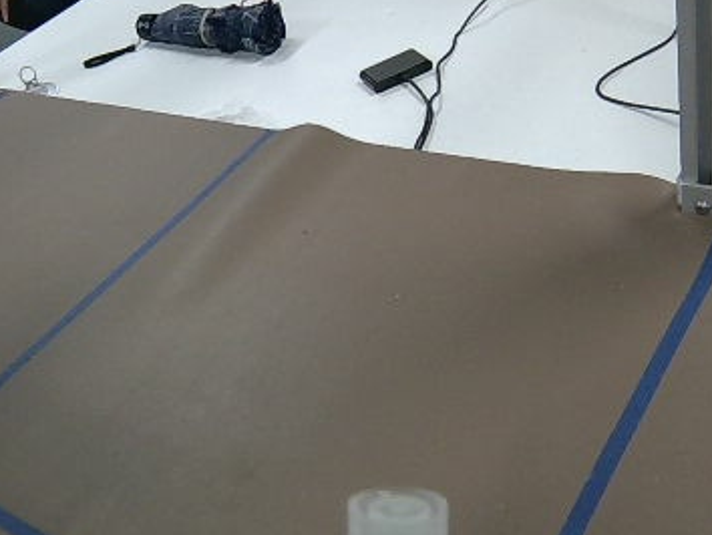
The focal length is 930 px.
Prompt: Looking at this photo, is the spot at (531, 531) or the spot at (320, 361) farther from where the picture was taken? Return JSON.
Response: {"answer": "spot at (320, 361)"}

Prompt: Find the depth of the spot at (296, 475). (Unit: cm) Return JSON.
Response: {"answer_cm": 51.2}

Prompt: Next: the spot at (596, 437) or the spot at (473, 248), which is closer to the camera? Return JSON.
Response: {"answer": "spot at (596, 437)"}

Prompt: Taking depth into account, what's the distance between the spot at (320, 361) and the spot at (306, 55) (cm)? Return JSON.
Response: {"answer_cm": 67.5}

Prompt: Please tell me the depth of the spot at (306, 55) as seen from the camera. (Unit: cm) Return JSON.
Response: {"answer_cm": 116.7}

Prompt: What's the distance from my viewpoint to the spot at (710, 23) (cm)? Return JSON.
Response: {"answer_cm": 50.5}

